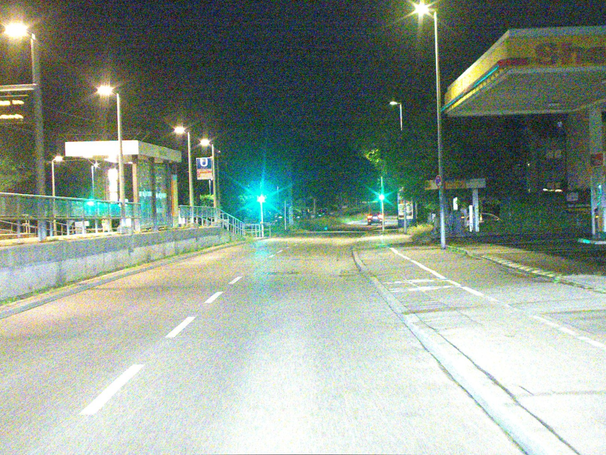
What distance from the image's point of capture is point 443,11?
141ft

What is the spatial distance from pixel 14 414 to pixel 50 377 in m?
2.26

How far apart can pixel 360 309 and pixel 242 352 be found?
6361 millimetres

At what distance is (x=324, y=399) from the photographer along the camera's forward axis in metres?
10.5

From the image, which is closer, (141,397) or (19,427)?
(19,427)

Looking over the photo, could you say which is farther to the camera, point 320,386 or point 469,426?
point 320,386

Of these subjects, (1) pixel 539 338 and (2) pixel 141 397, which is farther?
(1) pixel 539 338

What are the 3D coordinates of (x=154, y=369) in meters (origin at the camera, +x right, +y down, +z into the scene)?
(-1.46, 1.38, 12.71)

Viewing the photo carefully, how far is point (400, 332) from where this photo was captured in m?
16.3

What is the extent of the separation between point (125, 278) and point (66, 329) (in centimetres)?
1255

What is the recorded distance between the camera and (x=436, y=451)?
8.21 m

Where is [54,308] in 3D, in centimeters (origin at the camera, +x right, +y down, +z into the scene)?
(-422, 137, 2203)

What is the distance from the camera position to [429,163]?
61627mm

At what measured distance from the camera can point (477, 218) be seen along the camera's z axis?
6940 centimetres

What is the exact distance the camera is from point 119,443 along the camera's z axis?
333 inches

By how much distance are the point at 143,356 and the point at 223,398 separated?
3524 mm

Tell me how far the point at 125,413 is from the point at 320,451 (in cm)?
225

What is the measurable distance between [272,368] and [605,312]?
17.6ft

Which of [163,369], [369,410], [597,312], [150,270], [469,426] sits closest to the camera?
[469,426]

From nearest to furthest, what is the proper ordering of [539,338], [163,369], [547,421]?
[547,421] → [163,369] → [539,338]

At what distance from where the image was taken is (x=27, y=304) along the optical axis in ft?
69.7

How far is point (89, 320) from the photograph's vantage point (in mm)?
19336

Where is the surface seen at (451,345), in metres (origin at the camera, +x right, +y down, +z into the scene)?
(1.53, 1.21, 13.38)
